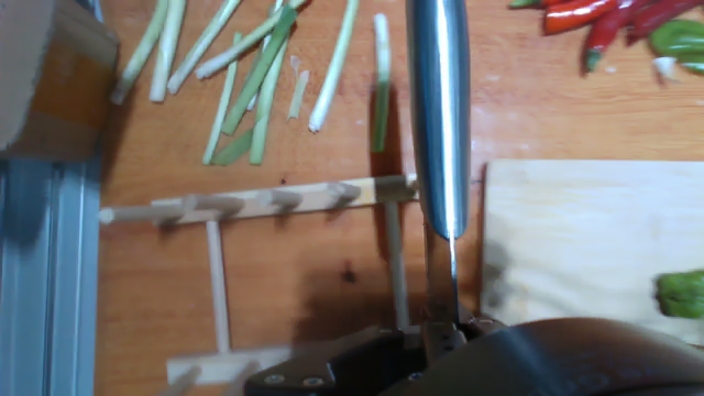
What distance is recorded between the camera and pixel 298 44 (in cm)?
37.2

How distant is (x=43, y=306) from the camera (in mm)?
387

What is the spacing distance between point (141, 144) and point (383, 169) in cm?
18.5

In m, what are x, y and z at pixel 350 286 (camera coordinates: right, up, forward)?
(-0.007, -0.064, 0.370)

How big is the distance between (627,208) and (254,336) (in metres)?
0.282

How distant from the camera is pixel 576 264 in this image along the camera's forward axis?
34.5 cm

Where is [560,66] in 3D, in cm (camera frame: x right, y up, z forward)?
(14.6, 9.7, 36.1)

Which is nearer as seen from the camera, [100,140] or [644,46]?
[644,46]

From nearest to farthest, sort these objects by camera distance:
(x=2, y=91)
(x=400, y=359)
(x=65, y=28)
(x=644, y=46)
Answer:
(x=400, y=359) → (x=2, y=91) → (x=65, y=28) → (x=644, y=46)

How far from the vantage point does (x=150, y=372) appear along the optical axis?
382 mm

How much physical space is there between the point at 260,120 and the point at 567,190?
0.738 ft

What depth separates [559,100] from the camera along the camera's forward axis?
36.1cm

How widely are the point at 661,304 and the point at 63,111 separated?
1.379 ft

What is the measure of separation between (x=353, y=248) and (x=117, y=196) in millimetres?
185

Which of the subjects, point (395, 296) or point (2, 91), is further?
point (395, 296)

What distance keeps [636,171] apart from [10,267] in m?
0.470

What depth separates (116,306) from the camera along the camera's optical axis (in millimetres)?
383

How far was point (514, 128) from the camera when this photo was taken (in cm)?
36.3

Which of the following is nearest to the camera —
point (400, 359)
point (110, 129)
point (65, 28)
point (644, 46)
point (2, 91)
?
point (400, 359)

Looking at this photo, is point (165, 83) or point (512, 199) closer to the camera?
point (512, 199)

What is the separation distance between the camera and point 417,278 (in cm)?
36.8

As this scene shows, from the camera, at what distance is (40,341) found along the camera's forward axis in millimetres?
387

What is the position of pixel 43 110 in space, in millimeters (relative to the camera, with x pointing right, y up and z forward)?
(-198, 56, 313)
